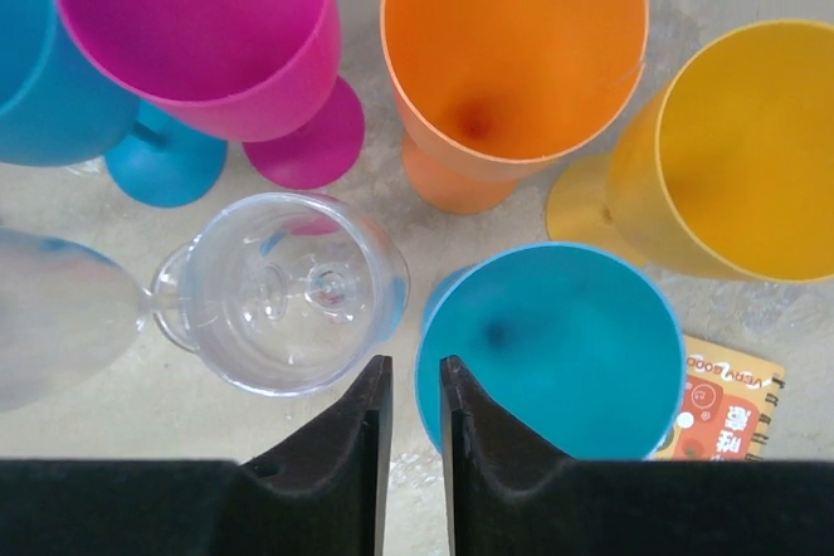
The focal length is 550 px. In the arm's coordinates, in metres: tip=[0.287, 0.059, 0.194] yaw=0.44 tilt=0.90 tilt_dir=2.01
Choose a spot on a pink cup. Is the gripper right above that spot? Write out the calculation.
Pink cup: pixel (232, 62)
Where the gripper would land: (418, 336)
Offset right in the image ≈ -0.083 m
Offset up in the image ≈ 0.126 m
Image right, in the arm's axes = (cos(yaw), sin(yaw)) = (cos(0.44), sin(0.44)) = (0.905, 0.426)
Image up, in the arm's axes = (-sin(yaw), cos(yaw)) = (-0.426, 0.905)
Move = offset right × image right + offset up × image up = -0.083 × (0.905, 0.426) + 0.126 × (-0.426, 0.905) = (-0.129, 0.079) m
Goal = tip + move = (0.287, 0.059) + (-0.129, 0.079) = (0.158, 0.138) m
Length of the move = √((-0.129)² + 0.079²) = 0.151 m
Lined up (within 0.02 m)? 0.151 ≥ 0.02, so no
